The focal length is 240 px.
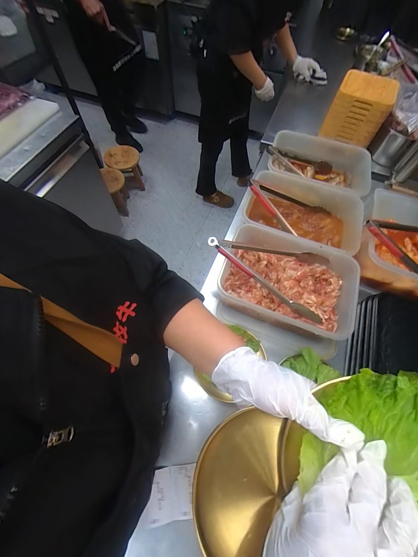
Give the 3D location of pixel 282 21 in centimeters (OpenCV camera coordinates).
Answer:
(26.2, -91.6, 84.5)

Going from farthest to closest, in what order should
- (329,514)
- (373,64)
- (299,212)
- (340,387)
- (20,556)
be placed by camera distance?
1. (373,64)
2. (299,212)
3. (340,387)
4. (329,514)
5. (20,556)

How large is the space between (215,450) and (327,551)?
123 mm

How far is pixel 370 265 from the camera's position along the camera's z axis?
611 mm

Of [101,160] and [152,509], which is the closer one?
[152,509]

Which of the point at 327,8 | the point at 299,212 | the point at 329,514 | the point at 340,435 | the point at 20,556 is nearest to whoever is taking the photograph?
the point at 20,556

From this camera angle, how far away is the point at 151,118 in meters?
2.17

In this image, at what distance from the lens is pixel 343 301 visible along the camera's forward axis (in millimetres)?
576

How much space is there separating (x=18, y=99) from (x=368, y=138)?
53.24 inches

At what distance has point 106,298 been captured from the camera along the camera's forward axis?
252 millimetres

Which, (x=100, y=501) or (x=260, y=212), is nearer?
(x=100, y=501)

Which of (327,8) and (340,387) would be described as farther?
(327,8)

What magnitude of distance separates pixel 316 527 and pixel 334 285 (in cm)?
51.2

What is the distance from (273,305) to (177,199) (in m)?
1.55

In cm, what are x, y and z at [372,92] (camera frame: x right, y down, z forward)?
(53.0, -60.1, 76.8)

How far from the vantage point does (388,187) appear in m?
0.83

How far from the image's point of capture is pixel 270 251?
0.58 metres

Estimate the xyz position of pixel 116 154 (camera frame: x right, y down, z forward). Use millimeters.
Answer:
(-645, -865, 1662)

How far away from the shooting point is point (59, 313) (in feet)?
0.63

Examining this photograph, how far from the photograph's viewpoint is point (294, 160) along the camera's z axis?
2.605 ft

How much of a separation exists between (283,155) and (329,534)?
80.7cm

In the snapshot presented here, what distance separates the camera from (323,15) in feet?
4.74

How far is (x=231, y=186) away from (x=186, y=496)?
1.78 m
